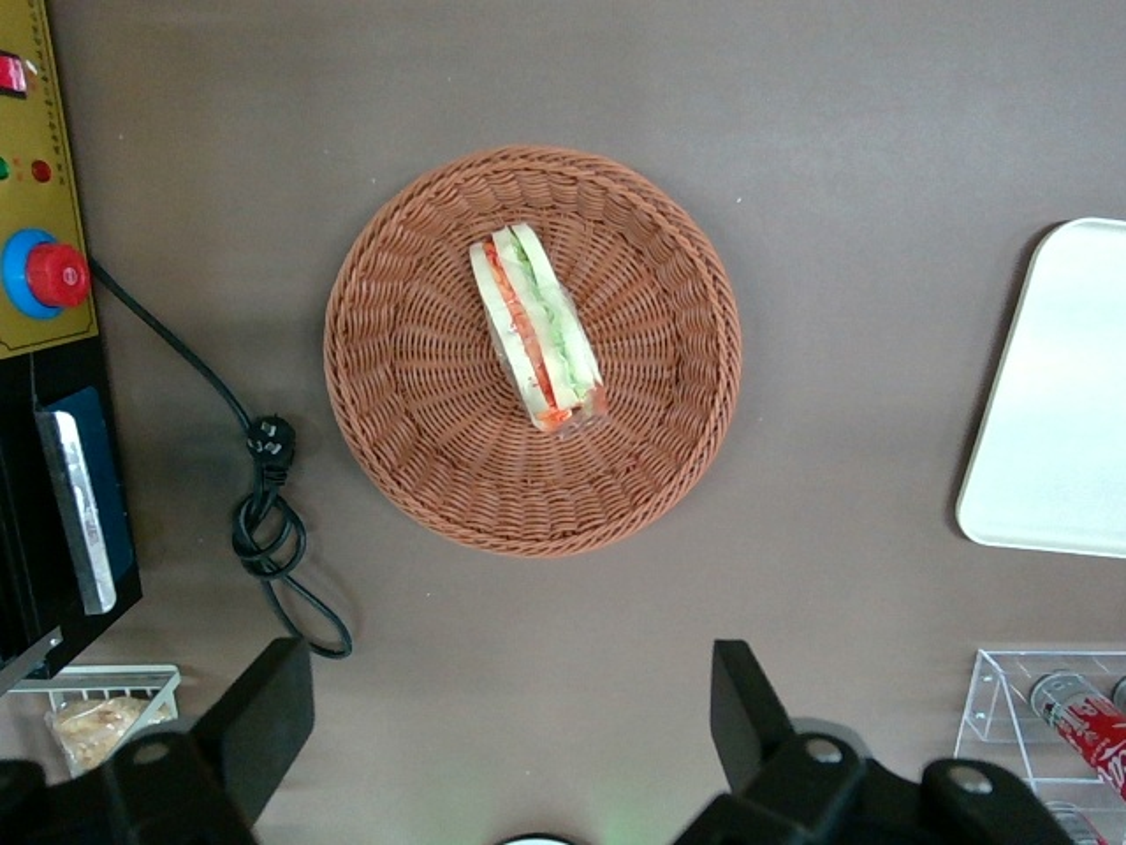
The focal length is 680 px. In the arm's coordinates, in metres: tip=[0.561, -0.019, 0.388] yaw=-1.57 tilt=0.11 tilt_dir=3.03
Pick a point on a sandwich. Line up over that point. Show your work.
Sandwich: pixel (537, 331)
Going straight down, the gripper lands at: (550, 402)
Offset right in the image ≈ -0.008 m
Offset up in the image ≈ 0.039 m
Image right, in the arm's axes = (cos(yaw), sin(yaw)) = (cos(-1.57), sin(-1.57)) = (0.001, -1.000)
Image up, in the arm's axes = (-sin(yaw), cos(yaw)) = (1.000, 0.001)
Move = offset right × image right + offset up × image up = -0.008 × (0.001, -1.000) + 0.039 × (1.000, 0.001) = (0.039, 0.008) m
New position = tip + move = (0.561, -0.019) + (0.039, 0.008) = (0.600, -0.011) m
Distance to move = √(0.039² + 0.008²) = 0.040 m
Lined up before moving (within 0.02 m)? 0.040 ≥ 0.02, so no
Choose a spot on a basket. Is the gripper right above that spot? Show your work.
Basket: pixel (407, 440)
Going straight down, the gripper lands at: (550, 402)
Offset right in the image ≈ -0.114 m
Offset up in the image ≈ -0.055 m
Image right, in the arm's axes = (cos(yaw), sin(yaw)) = (cos(-1.57), sin(-1.57)) = (0.001, -1.000)
Image up, in the arm's axes = (-sin(yaw), cos(yaw)) = (1.000, 0.001)
Move = offset right × image right + offset up × image up = -0.114 × (0.001, -1.000) + (-0.055) × (1.000, 0.001) = (-0.055, 0.114) m
New position = tip + move = (0.561, -0.019) + (-0.055, 0.114) = (0.506, 0.095) m
Distance to move = √((-0.055)² + 0.114²) = 0.127 m
Lined up (within 0.02 m)? 0.127 ≥ 0.02, so no
